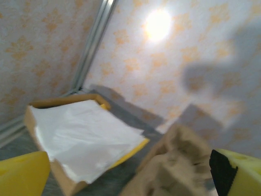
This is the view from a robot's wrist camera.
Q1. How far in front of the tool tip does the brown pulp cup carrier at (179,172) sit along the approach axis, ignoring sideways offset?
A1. 11.0 cm.

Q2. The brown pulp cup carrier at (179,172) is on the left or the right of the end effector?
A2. Right.

